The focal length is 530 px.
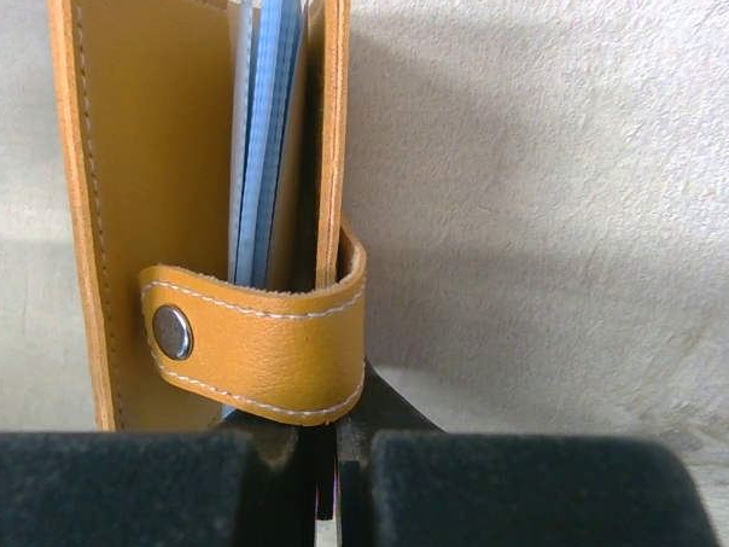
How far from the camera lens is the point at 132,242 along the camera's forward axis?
8.5cm

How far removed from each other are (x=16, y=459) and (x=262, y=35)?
66mm

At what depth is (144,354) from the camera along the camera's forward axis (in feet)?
0.30

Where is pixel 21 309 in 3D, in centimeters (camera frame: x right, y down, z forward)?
(-15.2, 1.6, 22.0)

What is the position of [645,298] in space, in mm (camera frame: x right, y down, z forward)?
(65, 6, 126)

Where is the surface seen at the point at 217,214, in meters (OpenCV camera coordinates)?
(-0.028, -0.011, 0.099)

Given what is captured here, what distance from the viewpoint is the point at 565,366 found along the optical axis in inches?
5.39

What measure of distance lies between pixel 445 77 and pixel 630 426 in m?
0.10

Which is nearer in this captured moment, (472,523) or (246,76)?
(472,523)

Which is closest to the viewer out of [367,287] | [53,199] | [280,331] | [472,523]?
[472,523]

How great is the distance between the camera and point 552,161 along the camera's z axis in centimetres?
12.5

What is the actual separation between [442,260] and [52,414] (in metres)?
0.20

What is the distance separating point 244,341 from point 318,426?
2.1cm

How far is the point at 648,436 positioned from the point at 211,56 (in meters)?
0.13

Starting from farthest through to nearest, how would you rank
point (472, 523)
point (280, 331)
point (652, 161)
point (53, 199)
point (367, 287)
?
point (53, 199)
point (367, 287)
point (652, 161)
point (280, 331)
point (472, 523)

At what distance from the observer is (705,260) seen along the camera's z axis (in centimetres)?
11.9

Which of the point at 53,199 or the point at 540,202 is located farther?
the point at 53,199

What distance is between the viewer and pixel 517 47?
122mm

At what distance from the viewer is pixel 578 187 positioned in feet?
0.41

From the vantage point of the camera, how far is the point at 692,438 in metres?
0.13

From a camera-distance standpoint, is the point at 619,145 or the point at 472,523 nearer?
the point at 472,523

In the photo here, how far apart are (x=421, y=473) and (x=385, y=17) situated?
12.4 centimetres

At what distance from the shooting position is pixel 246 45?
0.261 ft
